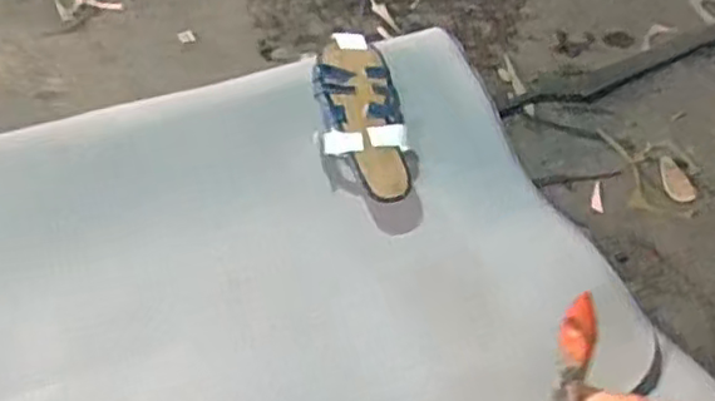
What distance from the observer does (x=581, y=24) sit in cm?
117.7

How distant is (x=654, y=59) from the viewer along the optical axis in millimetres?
1123

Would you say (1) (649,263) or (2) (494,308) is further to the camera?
(1) (649,263)

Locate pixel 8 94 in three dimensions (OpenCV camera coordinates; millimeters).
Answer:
(-452, -137, 980)

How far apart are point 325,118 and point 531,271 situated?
29.0 cm

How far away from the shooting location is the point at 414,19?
1.169m

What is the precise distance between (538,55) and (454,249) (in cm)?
40.8

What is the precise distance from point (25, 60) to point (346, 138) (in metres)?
0.489

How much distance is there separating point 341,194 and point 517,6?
0.520 meters

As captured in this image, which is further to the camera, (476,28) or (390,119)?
(476,28)

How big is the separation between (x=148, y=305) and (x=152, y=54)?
39.1 cm

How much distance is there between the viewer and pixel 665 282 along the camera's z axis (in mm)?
852

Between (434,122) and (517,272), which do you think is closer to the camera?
(517,272)

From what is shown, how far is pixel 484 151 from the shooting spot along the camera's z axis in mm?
928

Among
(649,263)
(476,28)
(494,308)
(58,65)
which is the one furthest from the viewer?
(476,28)

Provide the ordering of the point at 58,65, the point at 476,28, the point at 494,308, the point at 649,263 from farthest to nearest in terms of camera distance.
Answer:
the point at 476,28 > the point at 58,65 > the point at 649,263 > the point at 494,308

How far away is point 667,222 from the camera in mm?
900

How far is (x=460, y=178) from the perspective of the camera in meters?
0.901

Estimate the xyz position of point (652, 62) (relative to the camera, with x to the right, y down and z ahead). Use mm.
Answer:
(437, -205, 1119)

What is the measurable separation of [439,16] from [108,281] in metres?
0.641

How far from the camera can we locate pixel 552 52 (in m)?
1.111

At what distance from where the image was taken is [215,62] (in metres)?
1.041

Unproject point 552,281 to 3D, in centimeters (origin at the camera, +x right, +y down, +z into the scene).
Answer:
(20.6, 8.6, 80.1)
